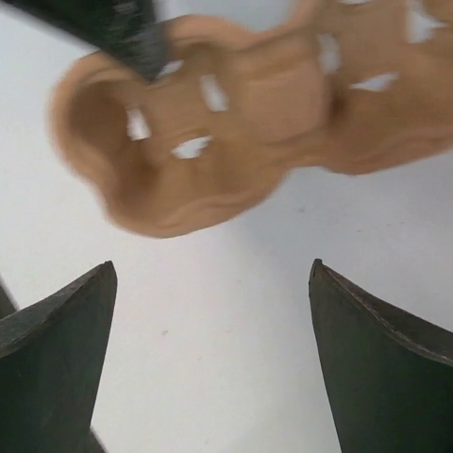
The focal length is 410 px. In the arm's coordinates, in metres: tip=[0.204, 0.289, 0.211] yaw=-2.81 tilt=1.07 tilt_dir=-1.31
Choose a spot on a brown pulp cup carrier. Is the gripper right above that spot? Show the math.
Brown pulp cup carrier: at (299, 120)
Where the gripper would land: (182, 287)
Error right in the picture ≈ 0.044 m
Error up in the picture ≈ 0.074 m
Picture right, in the arm's axes = (cos(yaw), sin(yaw)) = (cos(-2.81), sin(-2.81)) = (-0.946, -0.326)
Picture up, in the arm's axes = (-sin(yaw), cos(yaw)) = (0.326, -0.946)
Move = error right × picture right + error up × picture up = 0.044 × (-0.946, -0.326) + 0.074 × (0.326, -0.946) = (-0.017, -0.084) m
New position = tip + move = (0.204, 0.289) + (-0.017, -0.084) = (0.187, 0.205) m
Distance to move = √((-0.017)² + (-0.084)²) = 0.086 m
Lined up (within 0.02 m)? 0.086 ≥ 0.02, so no
